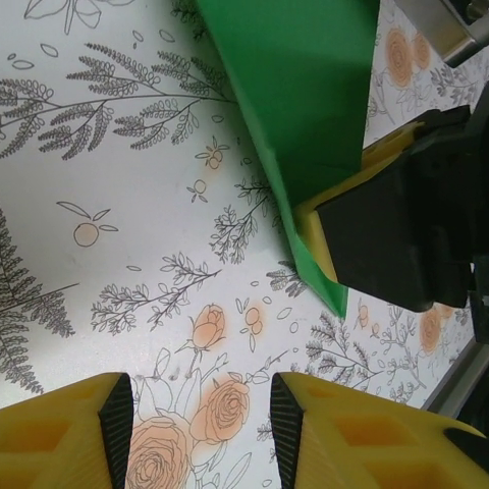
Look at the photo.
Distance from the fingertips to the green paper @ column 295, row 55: 12.8 cm.
